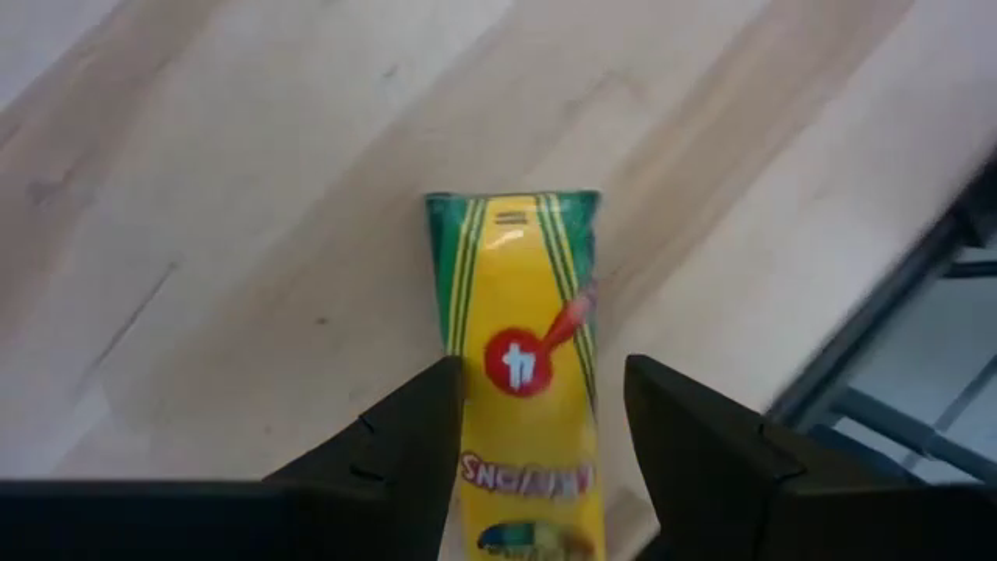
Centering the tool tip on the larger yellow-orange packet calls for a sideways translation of 0.9 centimeters to the left.
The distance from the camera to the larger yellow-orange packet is 9.6 centimeters.
